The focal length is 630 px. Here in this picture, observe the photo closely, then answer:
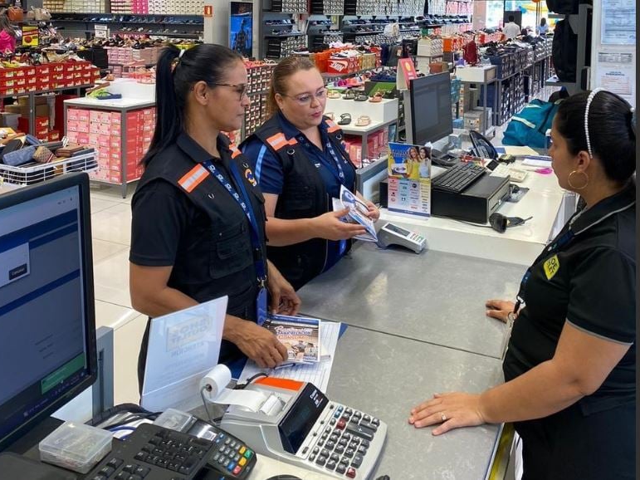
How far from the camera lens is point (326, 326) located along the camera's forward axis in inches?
76.8

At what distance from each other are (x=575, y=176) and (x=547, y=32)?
1763 cm

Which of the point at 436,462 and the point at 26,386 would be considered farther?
the point at 436,462

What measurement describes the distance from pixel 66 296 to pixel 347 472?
0.64 meters

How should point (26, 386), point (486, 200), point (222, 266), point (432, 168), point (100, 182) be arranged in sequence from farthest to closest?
point (100, 182), point (432, 168), point (486, 200), point (222, 266), point (26, 386)

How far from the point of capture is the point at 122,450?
1.09m

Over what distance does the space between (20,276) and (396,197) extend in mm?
2266

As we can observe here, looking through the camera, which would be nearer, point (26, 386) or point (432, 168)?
point (26, 386)

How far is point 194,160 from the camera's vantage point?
1797mm

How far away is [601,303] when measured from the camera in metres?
1.35

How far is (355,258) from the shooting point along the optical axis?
2707mm

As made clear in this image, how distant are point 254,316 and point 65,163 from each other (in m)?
2.40

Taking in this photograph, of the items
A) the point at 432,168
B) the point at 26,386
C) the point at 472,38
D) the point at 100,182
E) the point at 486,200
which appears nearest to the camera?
the point at 26,386

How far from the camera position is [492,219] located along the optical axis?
2.86 meters

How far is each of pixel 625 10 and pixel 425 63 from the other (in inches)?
149

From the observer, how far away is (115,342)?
370 cm

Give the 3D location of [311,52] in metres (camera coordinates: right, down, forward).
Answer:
(-0.14, -3.15, 10.66)

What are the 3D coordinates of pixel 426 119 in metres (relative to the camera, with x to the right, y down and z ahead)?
(0.59, -0.67, 3.53)

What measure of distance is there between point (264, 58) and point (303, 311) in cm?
939

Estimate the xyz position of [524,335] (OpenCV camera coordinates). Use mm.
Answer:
(546, 257, 1693)

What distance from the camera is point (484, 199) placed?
2.91 metres

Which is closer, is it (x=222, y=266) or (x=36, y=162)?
(x=222, y=266)

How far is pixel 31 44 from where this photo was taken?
10.2 m
